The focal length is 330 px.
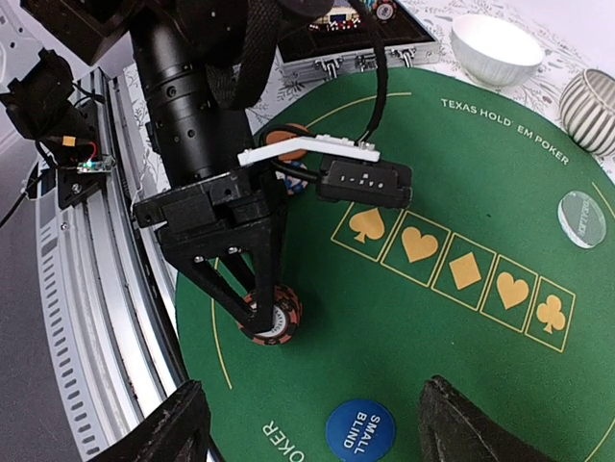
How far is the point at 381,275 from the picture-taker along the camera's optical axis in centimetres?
25.0

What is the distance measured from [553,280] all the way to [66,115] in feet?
1.776

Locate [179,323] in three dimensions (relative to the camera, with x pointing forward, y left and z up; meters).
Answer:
(0.246, 0.106, -0.077)

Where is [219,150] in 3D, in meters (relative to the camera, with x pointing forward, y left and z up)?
(0.161, 0.046, 0.040)

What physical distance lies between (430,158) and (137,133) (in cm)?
34.0

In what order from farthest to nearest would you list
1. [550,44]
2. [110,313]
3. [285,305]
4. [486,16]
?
[550,44]
[486,16]
[110,313]
[285,305]

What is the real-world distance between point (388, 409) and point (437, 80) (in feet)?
1.138

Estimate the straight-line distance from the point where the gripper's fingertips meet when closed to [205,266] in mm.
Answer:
111

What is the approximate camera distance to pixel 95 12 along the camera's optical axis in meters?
0.113

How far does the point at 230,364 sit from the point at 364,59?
0.342 m

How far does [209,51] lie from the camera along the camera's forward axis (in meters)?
0.130

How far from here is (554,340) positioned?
20.7cm

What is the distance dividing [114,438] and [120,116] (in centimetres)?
38.9

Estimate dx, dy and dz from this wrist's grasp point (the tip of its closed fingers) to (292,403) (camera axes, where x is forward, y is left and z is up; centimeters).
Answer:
(11.9, 1.3, -7.3)

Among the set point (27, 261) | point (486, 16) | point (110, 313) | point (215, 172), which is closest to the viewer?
point (215, 172)

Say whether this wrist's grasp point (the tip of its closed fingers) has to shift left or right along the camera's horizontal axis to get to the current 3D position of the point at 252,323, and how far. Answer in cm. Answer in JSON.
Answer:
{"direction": "left", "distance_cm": 3.6}

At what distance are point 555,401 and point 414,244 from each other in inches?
7.19

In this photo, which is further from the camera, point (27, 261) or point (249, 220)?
point (27, 261)

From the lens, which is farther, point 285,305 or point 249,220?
point 285,305

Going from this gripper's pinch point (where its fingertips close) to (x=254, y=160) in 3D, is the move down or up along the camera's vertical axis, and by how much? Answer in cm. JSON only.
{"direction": "up", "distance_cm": 8.7}

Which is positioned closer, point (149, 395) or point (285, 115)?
point (149, 395)

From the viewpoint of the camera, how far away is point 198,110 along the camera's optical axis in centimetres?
15.3

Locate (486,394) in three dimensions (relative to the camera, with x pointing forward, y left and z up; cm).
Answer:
(19.8, -13.2, -12.3)

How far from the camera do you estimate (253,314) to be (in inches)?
7.68

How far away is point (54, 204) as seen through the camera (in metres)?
0.321

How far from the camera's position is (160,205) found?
147 mm

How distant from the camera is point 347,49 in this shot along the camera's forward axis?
1.126 ft
